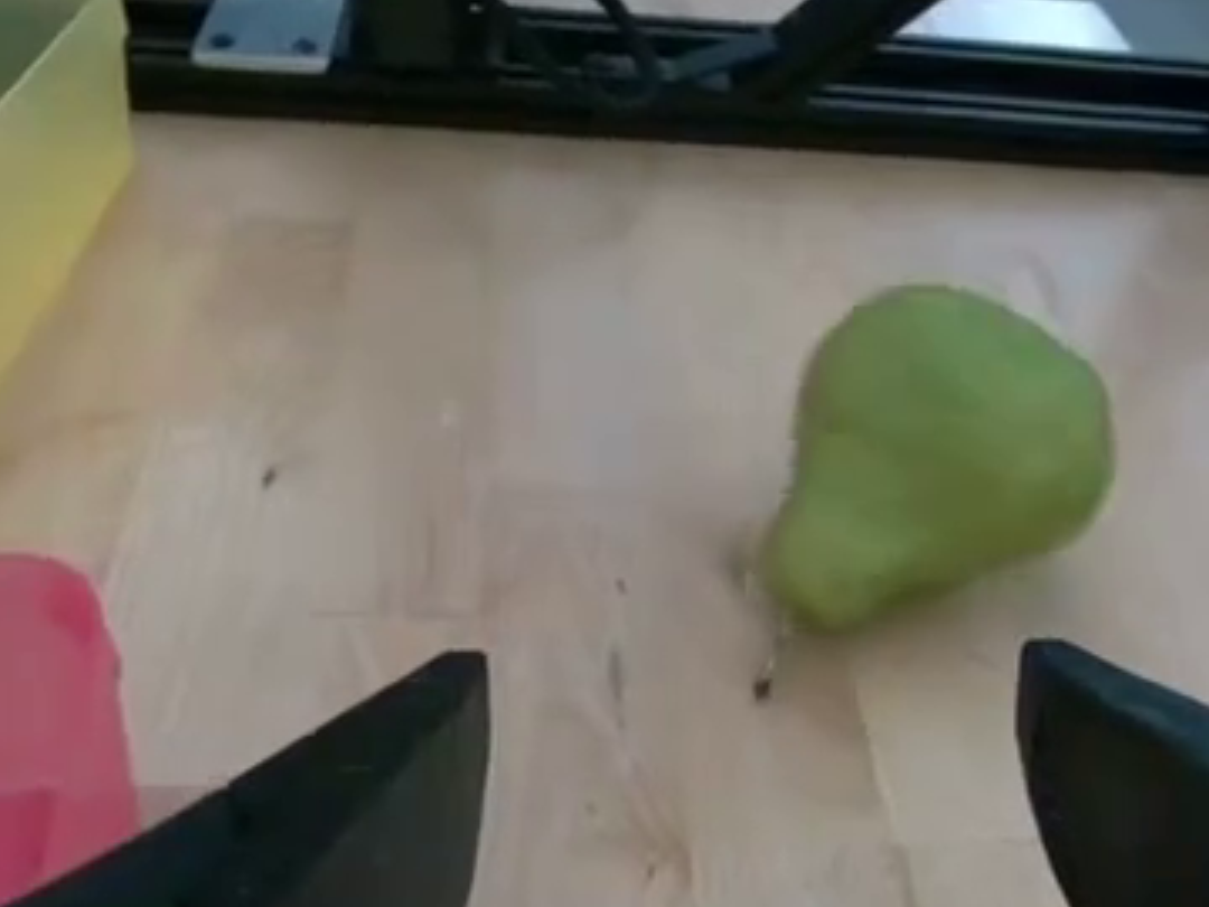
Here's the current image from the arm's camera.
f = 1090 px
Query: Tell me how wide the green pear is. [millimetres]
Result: 79
